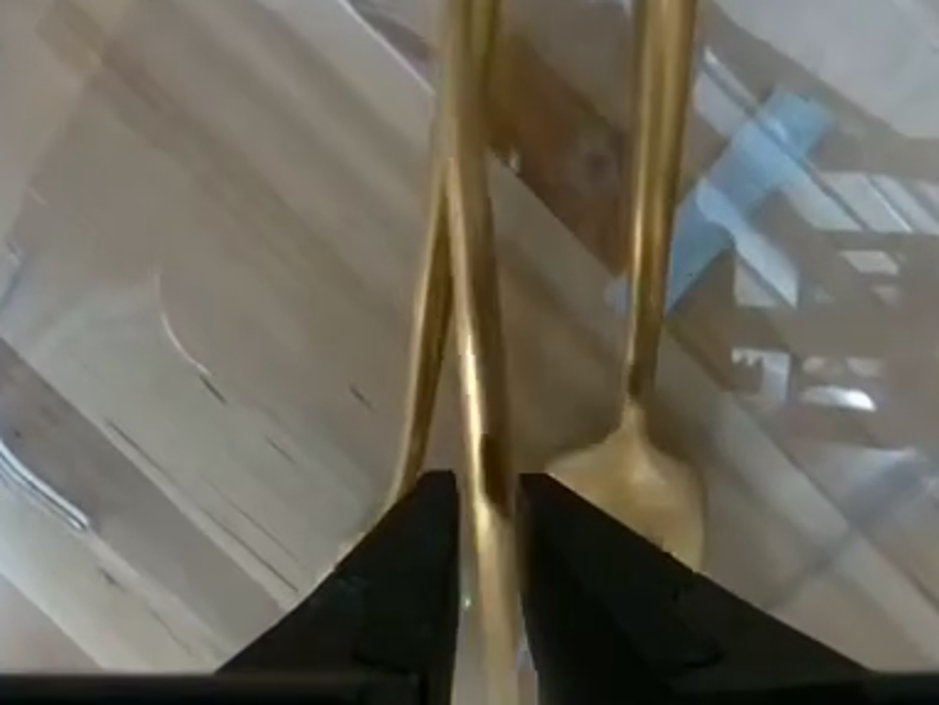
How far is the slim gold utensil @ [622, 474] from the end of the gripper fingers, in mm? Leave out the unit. 30
